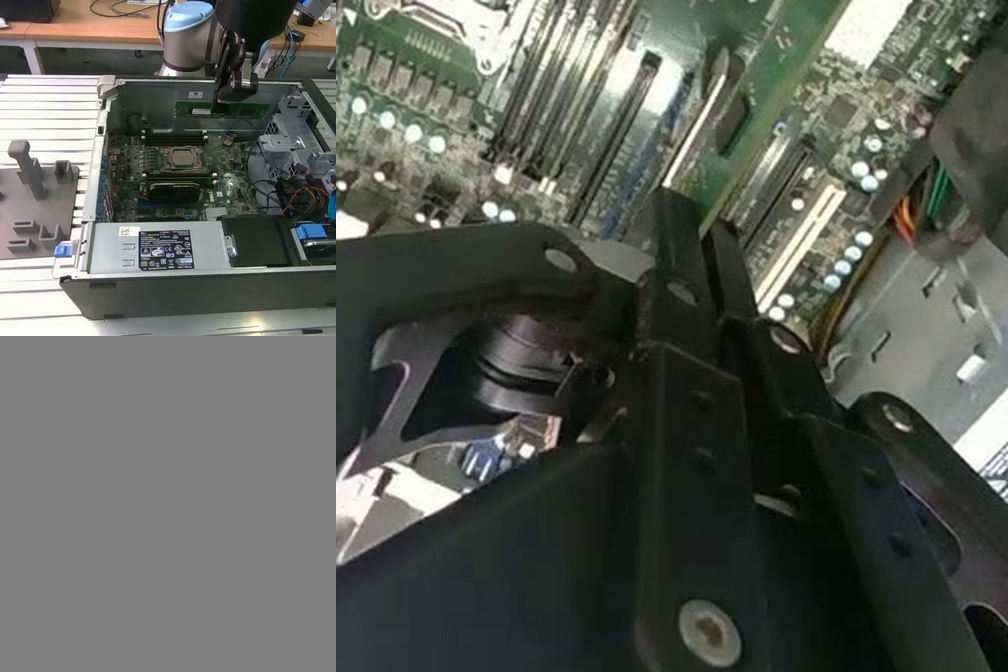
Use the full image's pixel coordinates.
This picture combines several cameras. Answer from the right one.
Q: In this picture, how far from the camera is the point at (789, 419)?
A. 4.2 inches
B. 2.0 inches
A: A
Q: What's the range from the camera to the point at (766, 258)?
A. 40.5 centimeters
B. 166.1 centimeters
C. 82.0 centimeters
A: A
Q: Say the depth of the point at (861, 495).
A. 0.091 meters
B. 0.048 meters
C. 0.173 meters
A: A
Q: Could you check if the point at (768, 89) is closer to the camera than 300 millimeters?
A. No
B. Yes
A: B
